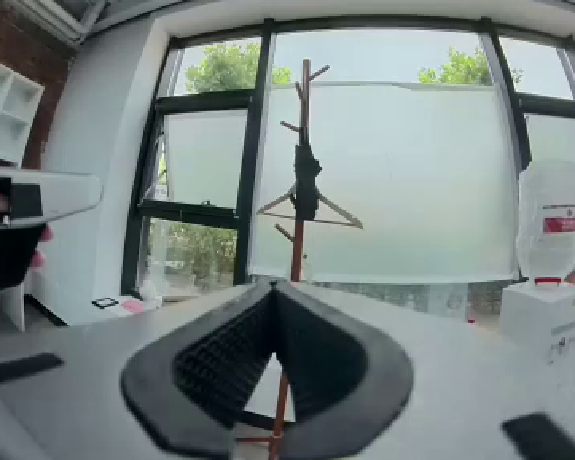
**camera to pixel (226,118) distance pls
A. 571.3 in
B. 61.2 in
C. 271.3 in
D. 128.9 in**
B. 61.2 in

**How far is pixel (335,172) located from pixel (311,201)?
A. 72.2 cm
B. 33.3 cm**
A. 72.2 cm

